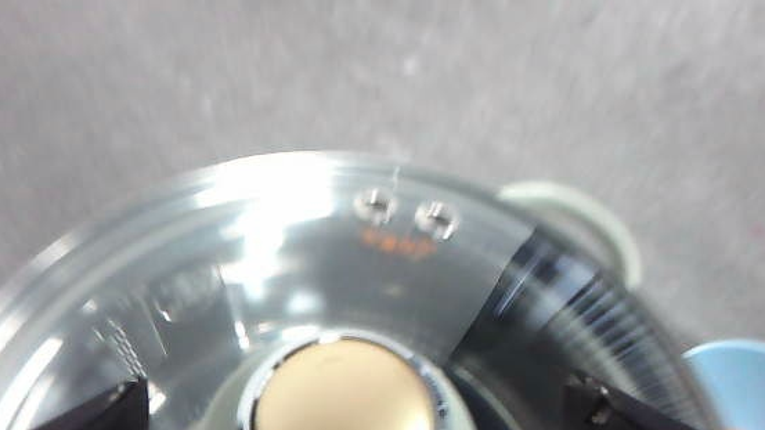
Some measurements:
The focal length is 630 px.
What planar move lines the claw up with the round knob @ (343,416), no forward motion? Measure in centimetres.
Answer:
Slide 0.3 cm left and 0.5 cm down.
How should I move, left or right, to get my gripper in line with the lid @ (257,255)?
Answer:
Left!
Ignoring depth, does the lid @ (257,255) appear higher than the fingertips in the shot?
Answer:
Yes.
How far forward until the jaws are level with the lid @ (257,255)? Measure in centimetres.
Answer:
I'd say 11.2 cm.
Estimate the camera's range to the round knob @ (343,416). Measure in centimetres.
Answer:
It's 13.4 cm away.
